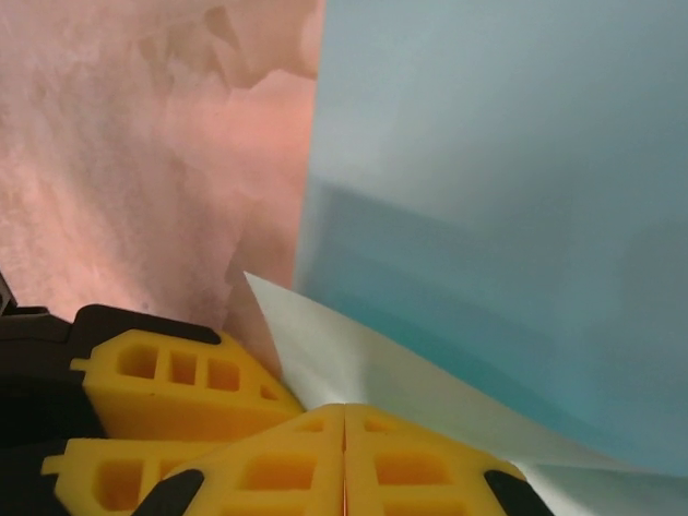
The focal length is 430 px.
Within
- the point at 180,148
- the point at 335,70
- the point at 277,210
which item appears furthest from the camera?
the point at 180,148

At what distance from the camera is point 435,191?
8.6cm

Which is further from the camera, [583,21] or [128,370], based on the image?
[128,370]

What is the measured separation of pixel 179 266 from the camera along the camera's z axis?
0.504 ft

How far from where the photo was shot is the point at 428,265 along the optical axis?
9.1 centimetres

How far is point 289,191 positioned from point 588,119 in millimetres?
68

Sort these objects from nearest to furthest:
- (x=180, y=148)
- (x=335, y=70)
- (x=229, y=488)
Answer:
1. (x=229, y=488)
2. (x=335, y=70)
3. (x=180, y=148)

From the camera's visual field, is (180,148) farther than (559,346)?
Yes

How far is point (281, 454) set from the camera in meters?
0.070

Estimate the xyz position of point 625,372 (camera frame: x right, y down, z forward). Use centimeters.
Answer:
(4.8, 2.0, 7.2)

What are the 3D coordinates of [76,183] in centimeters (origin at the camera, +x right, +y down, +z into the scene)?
(-12.0, -3.3, 19.2)

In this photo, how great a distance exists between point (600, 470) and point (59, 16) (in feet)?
0.723

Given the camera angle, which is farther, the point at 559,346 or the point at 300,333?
the point at 300,333

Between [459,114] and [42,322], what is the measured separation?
10.7cm

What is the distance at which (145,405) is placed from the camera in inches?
4.03

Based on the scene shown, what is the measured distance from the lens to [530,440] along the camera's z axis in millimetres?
77

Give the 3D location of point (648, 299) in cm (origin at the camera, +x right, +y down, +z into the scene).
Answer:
(4.9, 0.7, 6.8)

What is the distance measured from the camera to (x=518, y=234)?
0.078m

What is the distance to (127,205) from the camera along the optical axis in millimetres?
167

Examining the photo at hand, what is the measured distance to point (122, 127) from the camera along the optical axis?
6.07 inches

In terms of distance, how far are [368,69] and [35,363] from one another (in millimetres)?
96

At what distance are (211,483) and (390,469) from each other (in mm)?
29
